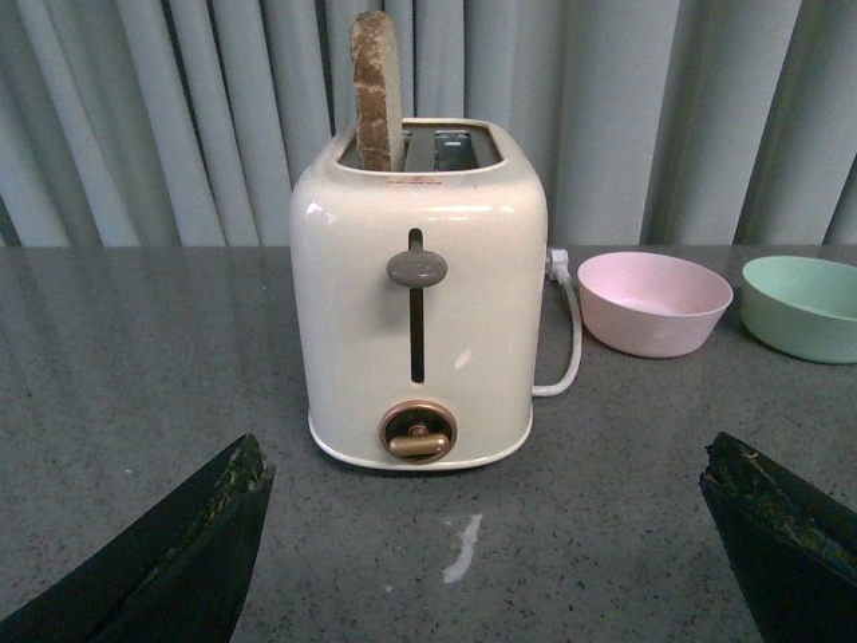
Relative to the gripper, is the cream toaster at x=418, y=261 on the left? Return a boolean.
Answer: True
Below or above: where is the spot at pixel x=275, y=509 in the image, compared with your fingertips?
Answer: Below
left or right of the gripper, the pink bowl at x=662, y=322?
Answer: Right
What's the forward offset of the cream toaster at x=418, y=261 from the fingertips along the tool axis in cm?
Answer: ~11.5 centimeters
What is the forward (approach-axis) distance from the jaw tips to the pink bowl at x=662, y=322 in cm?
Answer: ~25.5 centimeters
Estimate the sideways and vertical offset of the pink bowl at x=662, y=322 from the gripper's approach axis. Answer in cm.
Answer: Right: 15.9 centimeters and down: 11.7 centimeters
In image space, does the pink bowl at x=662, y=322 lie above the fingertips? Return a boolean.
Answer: True
